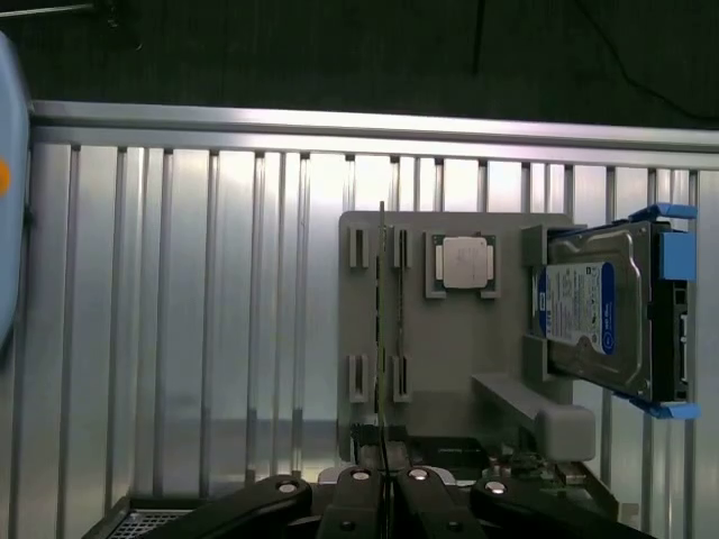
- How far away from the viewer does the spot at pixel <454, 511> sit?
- about 8.9 centimeters
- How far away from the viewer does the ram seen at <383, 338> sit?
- about 38.0 centimeters
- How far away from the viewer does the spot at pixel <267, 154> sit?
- about 38.9 centimeters
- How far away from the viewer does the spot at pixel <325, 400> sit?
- about 38.4 centimeters
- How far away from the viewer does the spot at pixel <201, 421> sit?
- about 38.0 centimeters
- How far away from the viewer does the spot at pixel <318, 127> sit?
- about 39.0 centimeters
